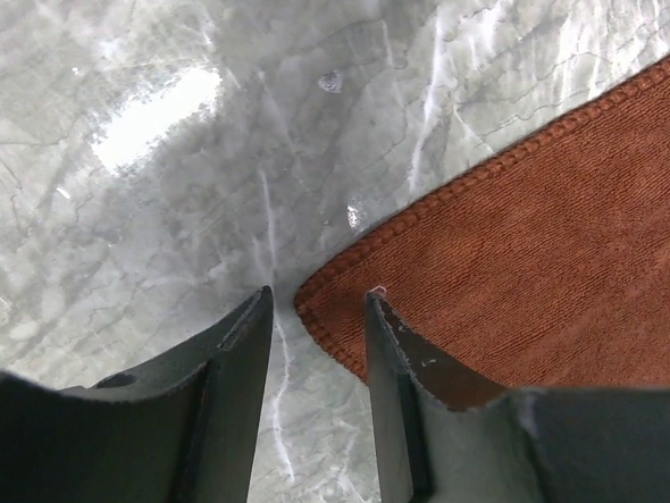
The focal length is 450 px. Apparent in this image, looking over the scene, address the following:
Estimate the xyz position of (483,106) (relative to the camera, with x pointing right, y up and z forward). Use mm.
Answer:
(47, 46, 139)

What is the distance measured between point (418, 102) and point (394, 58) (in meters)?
0.01

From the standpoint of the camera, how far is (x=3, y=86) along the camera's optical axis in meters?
0.12

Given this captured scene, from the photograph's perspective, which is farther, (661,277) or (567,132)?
(661,277)

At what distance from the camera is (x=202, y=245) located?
5.60 inches

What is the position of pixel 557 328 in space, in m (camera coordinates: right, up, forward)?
(0.088, -0.031, 0.175)

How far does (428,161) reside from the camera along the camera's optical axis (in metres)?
0.14

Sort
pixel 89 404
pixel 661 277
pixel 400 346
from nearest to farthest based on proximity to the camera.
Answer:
1. pixel 89 404
2. pixel 400 346
3. pixel 661 277

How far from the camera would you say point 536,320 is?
0.563ft

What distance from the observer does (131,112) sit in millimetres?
124

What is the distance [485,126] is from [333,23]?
2.25 inches

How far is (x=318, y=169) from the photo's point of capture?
5.45 inches

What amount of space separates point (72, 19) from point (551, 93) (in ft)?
0.46

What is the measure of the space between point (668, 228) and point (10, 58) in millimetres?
220

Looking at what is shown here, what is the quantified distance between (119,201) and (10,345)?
6.4 cm

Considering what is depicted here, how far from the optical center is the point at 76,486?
4.6 cm

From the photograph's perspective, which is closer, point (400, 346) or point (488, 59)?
point (400, 346)

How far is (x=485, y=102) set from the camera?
0.454 feet

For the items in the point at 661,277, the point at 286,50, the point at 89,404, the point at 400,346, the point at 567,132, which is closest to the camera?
the point at 89,404

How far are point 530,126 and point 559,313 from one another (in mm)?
75

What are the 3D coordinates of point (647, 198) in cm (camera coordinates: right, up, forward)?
(11.3, 1.9, 15.9)

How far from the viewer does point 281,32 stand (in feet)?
0.40
